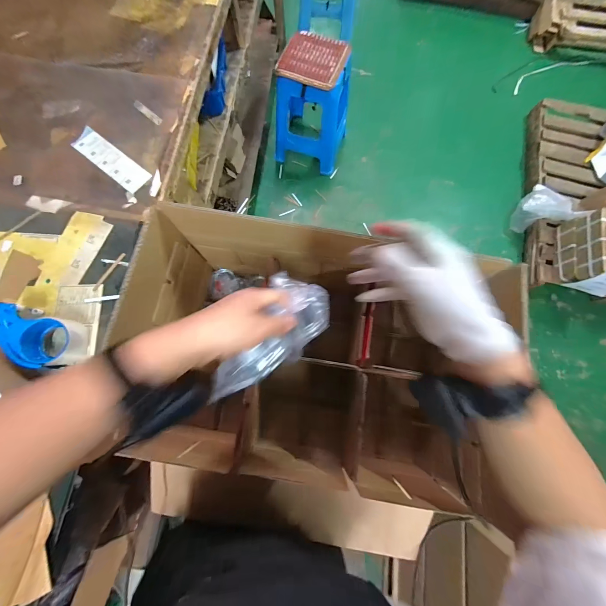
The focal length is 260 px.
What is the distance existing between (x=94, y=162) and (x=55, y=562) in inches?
30.73

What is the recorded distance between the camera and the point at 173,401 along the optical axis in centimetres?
24.9

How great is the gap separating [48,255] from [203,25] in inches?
29.59

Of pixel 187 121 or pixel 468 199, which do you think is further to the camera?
pixel 468 199

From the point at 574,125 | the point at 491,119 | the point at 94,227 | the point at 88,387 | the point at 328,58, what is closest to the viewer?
the point at 88,387

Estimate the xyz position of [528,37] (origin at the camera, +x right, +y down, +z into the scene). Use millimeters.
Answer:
(1508, -1775, 1757)

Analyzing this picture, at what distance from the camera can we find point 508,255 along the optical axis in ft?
4.487

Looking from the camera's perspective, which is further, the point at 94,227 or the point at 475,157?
the point at 475,157

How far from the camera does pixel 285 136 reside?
53.75 inches

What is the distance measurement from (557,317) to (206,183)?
184.4 centimetres

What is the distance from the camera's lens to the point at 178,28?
69.6 centimetres

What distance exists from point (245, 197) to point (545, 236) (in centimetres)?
150.3

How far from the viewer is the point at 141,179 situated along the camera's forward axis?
0.605 m

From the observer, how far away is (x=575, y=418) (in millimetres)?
1322

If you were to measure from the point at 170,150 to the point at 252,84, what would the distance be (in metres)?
1.159

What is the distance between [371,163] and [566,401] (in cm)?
166.8

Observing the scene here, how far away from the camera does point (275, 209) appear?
4.685 feet

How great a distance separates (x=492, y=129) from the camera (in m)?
1.283

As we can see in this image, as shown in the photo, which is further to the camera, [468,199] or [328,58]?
[468,199]

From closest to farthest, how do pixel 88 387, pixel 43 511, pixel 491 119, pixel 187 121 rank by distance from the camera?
pixel 88 387
pixel 43 511
pixel 187 121
pixel 491 119

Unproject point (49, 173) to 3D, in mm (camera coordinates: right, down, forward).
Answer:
(-579, -295, 601)

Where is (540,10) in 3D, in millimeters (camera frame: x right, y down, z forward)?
(1525, -1879, 1691)

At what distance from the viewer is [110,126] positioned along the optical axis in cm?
63.5
